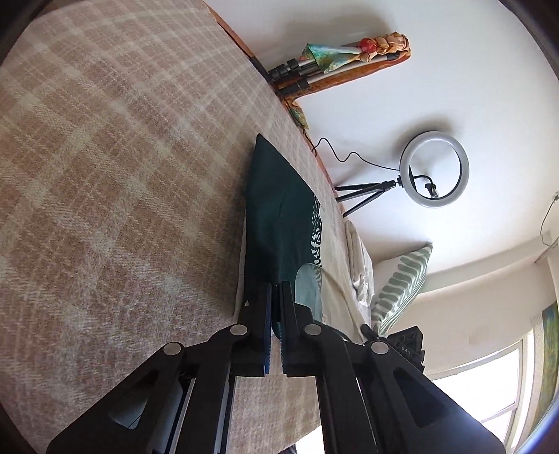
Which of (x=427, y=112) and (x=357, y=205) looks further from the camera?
(x=357, y=205)

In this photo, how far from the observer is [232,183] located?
0.190 m

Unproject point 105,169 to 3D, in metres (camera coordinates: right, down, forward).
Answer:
(-0.094, -0.035, 0.088)

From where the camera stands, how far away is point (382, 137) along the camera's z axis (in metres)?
0.516

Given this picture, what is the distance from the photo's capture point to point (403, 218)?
800 millimetres

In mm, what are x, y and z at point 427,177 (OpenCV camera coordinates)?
(475, -171, 534)

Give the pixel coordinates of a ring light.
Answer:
(434, 169)

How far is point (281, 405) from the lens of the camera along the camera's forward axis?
0.523 ft

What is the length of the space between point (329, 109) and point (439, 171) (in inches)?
17.64

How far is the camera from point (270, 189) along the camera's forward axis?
0.700 feet

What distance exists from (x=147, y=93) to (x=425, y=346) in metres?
1.987

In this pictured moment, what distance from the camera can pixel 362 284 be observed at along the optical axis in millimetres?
563

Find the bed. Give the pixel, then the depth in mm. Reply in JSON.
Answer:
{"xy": [122, 174], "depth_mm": 97}

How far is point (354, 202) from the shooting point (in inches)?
29.11

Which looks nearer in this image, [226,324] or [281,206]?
[226,324]

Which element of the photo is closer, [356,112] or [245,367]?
[245,367]

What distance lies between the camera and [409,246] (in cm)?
97.2

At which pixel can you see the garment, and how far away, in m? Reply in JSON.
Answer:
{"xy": [279, 215], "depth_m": 0.207}

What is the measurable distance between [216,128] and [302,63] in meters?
0.312

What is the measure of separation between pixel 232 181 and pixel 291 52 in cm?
39.8
